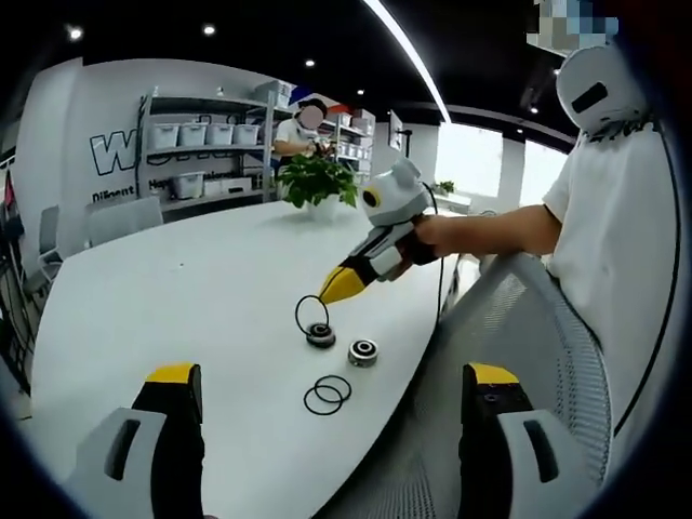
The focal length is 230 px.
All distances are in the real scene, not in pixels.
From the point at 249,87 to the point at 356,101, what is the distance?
8.981ft

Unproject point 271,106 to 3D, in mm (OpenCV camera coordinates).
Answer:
(-831, -1881, 2199)

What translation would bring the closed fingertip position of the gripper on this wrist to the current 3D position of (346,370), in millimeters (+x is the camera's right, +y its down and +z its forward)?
(4, 83, 163)

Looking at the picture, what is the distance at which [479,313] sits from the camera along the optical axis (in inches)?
11.47

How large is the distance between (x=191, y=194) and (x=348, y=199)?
201.0cm

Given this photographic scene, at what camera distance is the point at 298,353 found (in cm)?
30.2

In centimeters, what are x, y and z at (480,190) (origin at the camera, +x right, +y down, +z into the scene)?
(343.3, -177.1, 468.1)

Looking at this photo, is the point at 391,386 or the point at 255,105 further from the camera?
the point at 255,105

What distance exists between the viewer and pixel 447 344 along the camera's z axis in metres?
0.31

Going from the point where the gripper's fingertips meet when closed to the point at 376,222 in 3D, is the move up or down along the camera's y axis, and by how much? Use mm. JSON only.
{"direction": "up", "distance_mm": 112}

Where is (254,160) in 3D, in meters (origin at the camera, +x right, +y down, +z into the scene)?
(-1.237, -1.464, 2.885)

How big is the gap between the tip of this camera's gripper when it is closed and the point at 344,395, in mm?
160

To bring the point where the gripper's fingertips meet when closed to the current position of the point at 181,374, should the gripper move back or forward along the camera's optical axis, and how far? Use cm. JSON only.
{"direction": "back", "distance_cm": 3.8}

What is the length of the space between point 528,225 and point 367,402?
13.08 inches

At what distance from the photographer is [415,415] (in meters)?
0.22

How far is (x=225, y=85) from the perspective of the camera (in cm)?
213.2

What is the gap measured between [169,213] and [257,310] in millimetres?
2577

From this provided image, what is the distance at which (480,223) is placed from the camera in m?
0.28

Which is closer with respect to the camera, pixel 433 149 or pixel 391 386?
pixel 391 386

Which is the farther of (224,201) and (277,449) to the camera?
(224,201)

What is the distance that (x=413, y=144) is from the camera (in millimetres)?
5287

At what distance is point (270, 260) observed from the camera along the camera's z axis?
0.59 meters

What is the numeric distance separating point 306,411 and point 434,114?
648.6 cm

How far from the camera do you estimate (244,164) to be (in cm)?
279.2

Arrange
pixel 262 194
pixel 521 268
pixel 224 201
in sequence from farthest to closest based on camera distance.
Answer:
pixel 262 194 > pixel 224 201 > pixel 521 268

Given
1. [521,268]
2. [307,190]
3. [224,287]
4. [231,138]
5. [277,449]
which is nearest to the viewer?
[277,449]

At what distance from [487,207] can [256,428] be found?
19.796 ft
